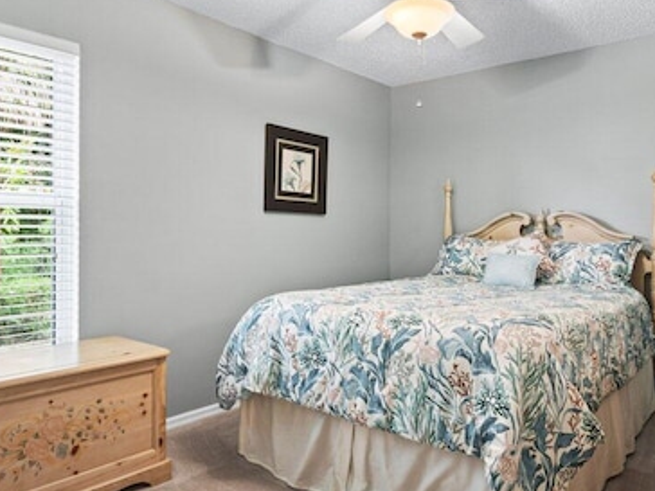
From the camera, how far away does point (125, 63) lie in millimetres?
3061

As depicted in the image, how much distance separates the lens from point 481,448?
1872mm

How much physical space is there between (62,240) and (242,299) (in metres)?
1.22

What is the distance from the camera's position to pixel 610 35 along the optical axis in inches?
141

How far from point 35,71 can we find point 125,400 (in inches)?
65.1

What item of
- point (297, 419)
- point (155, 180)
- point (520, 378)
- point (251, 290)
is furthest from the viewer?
point (251, 290)

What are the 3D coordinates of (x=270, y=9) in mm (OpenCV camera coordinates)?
(-335, -1416, 3297)

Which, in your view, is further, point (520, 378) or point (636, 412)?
point (636, 412)

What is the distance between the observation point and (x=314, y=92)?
4.21 meters

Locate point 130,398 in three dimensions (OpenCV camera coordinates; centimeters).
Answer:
(-87, 68, 247)

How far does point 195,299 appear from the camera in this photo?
3.43 meters

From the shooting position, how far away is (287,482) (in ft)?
8.38

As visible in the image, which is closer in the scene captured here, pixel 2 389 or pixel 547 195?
pixel 2 389

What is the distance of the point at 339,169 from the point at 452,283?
141cm

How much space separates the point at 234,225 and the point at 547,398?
2.34 metres

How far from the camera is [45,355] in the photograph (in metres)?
2.47

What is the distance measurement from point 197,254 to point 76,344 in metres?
0.94

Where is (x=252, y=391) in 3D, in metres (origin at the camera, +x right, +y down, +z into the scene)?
(-0.36, 0.70, 2.68)

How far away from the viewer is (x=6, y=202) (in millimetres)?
2653

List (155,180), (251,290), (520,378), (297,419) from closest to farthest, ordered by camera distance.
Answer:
(520,378) → (297,419) → (155,180) → (251,290)

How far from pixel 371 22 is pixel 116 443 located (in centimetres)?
229

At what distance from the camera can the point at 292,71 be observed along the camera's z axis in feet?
13.2

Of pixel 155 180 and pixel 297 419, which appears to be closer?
pixel 297 419
